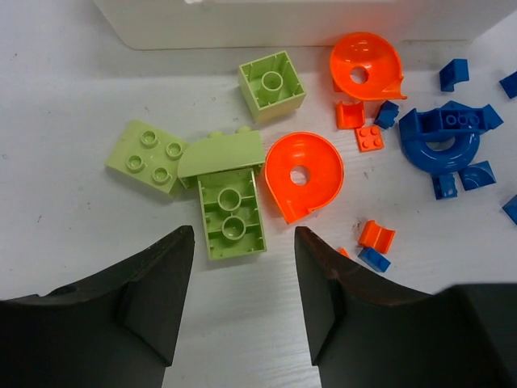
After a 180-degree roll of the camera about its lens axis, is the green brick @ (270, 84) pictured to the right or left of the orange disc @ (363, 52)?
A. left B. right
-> B
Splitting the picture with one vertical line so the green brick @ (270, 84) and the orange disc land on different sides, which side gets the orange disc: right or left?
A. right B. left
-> A
